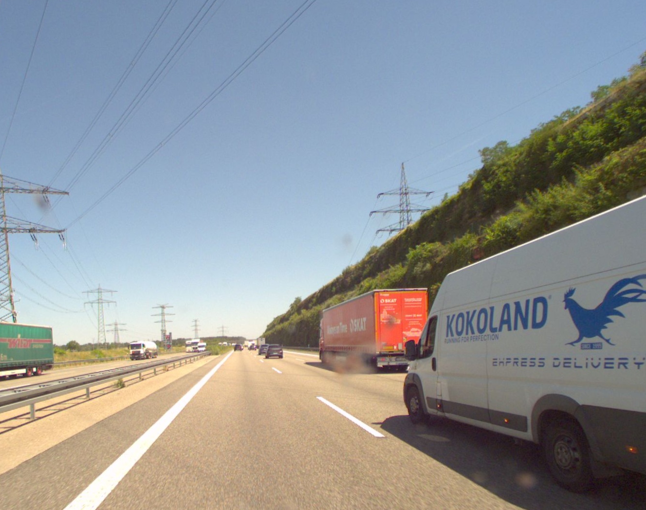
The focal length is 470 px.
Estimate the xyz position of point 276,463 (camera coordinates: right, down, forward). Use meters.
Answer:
(-0.59, 2.61, 5.69)

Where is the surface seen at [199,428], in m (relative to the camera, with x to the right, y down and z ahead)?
(-2.23, 3.07, 7.95)

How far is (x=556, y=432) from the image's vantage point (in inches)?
205

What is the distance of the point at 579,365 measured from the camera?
494cm

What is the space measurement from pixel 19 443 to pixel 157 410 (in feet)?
12.8

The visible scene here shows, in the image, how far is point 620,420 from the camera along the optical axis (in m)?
4.42

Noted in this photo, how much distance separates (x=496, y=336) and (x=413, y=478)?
2.17m

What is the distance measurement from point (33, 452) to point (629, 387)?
701 centimetres

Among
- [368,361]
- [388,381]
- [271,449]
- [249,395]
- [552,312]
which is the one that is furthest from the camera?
[368,361]

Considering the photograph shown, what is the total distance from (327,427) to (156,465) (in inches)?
149

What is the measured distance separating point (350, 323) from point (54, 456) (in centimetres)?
2309

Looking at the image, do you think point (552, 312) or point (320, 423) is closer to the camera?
point (552, 312)

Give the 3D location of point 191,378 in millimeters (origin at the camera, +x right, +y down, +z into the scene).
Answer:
(-5985, 5469, 20221)

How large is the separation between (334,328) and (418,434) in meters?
25.1

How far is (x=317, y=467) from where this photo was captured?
543cm

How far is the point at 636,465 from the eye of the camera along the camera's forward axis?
14.1 feet

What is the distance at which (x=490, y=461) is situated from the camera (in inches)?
241

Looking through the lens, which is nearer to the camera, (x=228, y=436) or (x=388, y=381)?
(x=228, y=436)

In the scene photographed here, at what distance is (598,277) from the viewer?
495cm

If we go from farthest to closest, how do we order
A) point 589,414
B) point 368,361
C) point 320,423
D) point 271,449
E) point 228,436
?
point 368,361, point 320,423, point 228,436, point 271,449, point 589,414

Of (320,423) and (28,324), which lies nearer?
(320,423)

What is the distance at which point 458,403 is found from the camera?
720 cm

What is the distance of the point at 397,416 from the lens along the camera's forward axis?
31.6 feet
